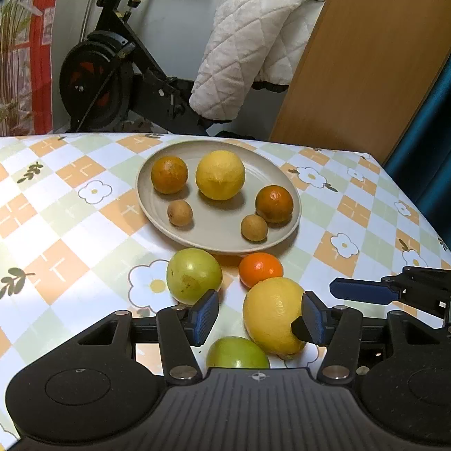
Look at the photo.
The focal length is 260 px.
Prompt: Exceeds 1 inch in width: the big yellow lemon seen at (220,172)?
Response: Yep.

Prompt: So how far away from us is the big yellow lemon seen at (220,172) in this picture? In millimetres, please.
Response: Somewhere near 266 millimetres.

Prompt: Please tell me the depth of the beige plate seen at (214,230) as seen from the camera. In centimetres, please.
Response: I'd estimate 27.5 centimetres.

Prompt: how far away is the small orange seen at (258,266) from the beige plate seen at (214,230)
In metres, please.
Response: Approximately 0.074 metres.

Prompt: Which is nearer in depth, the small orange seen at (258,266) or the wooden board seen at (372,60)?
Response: It's the small orange.

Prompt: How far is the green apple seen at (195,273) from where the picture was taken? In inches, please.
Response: It's about 7.6 inches away.

